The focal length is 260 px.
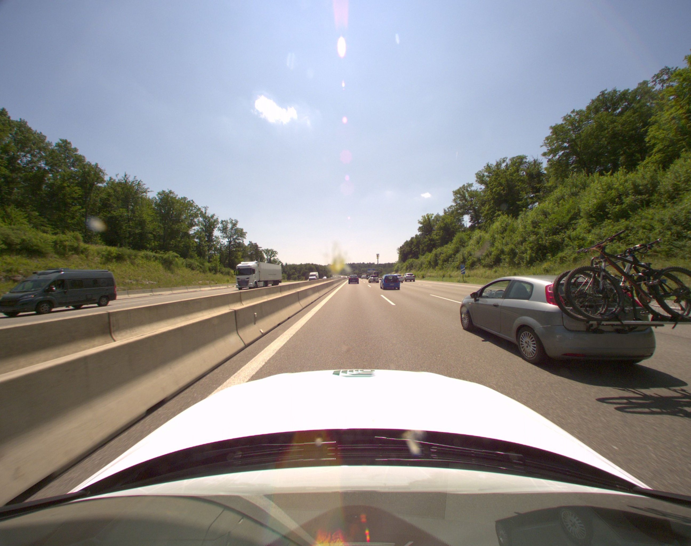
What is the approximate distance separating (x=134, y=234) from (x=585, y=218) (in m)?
80.6

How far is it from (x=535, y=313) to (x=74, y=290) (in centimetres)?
2418

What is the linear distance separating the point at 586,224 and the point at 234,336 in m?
35.4

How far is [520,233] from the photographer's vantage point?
35.4m

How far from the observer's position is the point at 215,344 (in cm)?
457

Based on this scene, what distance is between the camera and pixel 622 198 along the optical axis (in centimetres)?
2472

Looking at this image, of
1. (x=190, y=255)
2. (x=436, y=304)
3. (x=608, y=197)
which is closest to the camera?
(x=436, y=304)

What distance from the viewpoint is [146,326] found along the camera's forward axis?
608 centimetres

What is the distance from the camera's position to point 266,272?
4269cm

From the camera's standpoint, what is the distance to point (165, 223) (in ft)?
198

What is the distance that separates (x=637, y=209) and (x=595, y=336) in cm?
3097

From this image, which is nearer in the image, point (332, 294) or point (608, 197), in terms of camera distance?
point (332, 294)

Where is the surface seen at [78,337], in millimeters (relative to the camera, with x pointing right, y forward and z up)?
(-4835, 4605, -1169)

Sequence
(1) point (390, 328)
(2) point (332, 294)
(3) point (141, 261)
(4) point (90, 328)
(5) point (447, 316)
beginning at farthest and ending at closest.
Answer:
(3) point (141, 261) > (2) point (332, 294) > (5) point (447, 316) > (1) point (390, 328) > (4) point (90, 328)

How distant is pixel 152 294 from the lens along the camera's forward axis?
33.1m

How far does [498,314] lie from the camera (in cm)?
520

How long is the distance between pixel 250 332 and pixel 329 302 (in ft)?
27.0

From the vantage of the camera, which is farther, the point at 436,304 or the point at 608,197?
the point at 608,197

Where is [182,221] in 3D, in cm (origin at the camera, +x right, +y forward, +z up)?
(-4095, 6300, 1205)

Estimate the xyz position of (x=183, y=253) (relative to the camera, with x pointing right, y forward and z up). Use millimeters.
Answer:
(-45422, 70361, 4808)

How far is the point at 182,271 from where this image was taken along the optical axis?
50.7 meters

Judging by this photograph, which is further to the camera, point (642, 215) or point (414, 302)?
point (642, 215)

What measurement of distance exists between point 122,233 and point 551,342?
7230 centimetres
